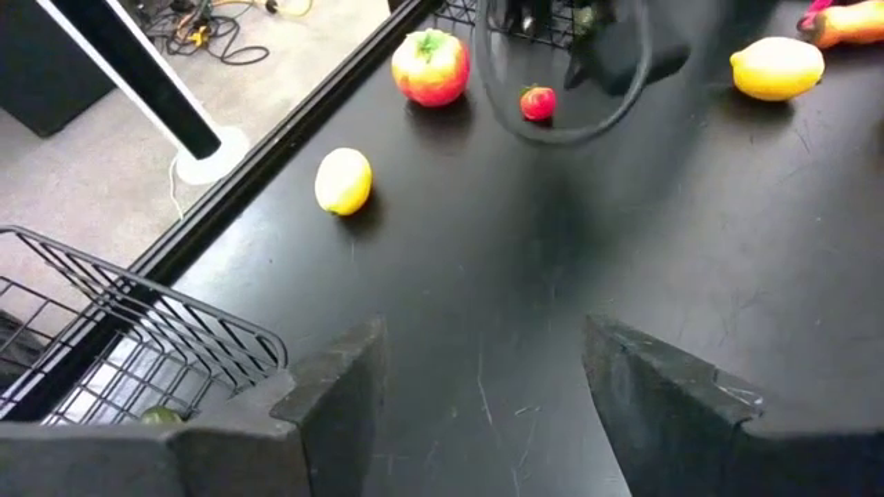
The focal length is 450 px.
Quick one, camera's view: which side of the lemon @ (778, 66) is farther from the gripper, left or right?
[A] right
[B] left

[A]

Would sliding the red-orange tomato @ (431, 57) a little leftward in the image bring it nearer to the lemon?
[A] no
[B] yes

[A]

